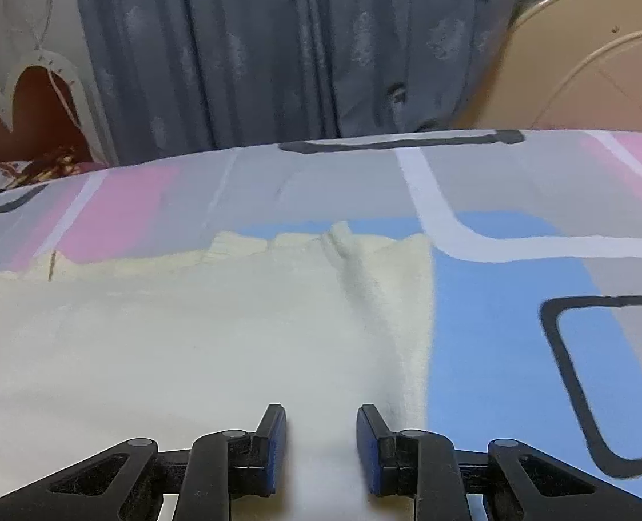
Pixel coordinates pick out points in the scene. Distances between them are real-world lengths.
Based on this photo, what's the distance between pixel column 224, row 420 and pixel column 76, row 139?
around 148.0 cm

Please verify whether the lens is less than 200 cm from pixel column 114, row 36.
yes

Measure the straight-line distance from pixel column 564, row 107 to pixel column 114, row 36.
around 137.7 cm

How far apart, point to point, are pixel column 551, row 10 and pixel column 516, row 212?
around 111.6 cm

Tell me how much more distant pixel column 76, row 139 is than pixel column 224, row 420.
around 112.4 cm

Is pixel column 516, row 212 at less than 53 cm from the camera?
yes

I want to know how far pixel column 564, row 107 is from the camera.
around 111.2 cm

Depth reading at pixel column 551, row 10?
around 95.6 cm

